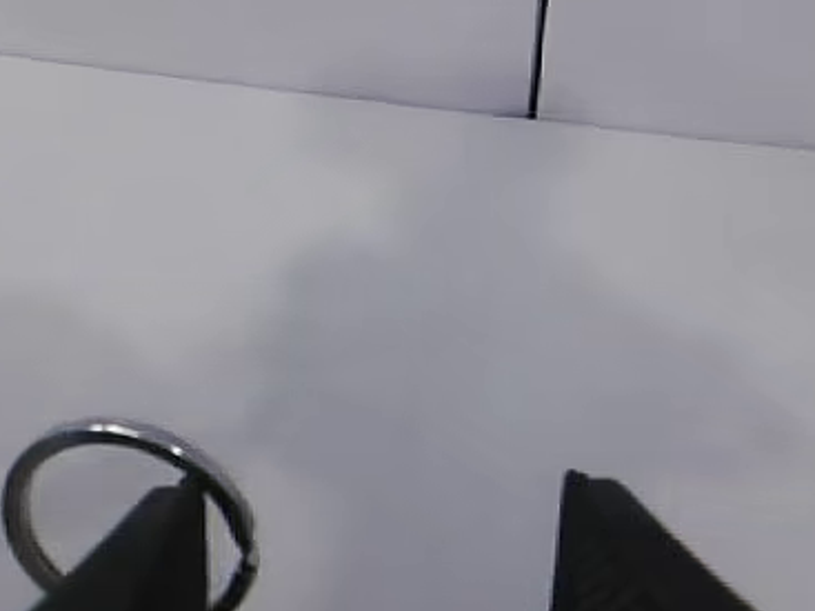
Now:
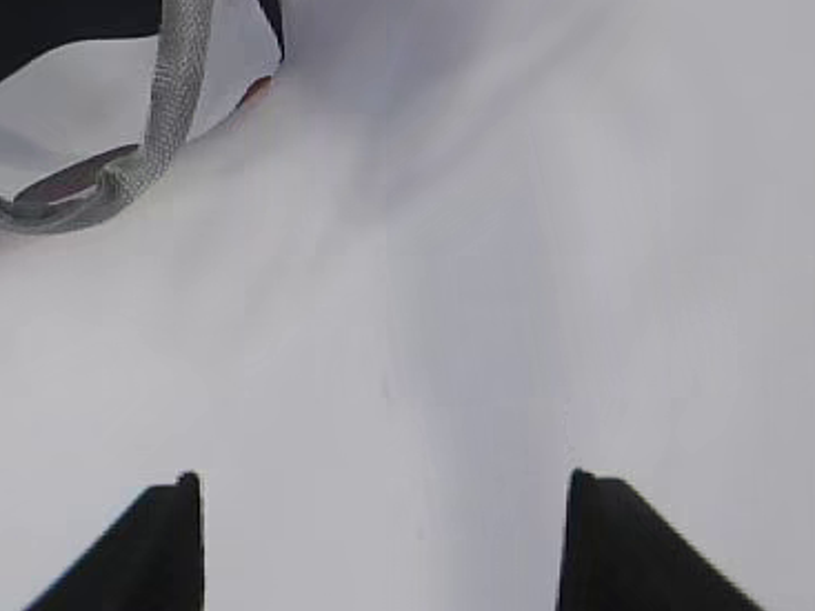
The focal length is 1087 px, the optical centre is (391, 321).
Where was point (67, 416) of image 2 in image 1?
out of view
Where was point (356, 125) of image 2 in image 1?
out of view
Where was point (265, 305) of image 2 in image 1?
out of view
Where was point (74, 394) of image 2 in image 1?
out of view
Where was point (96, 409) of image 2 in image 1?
out of view
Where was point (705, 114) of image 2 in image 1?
out of view
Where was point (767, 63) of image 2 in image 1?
out of view
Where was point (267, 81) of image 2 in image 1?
out of view
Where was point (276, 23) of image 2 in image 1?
out of view
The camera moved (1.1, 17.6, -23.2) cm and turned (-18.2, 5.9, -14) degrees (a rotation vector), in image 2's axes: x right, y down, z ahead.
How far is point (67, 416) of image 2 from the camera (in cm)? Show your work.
Match in image 1: out of view, so can't triangulate
Depth ≈ 44.6 cm
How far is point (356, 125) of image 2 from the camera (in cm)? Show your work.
Match in image 1: out of view, so can't triangulate
Depth ≈ 50.5 cm
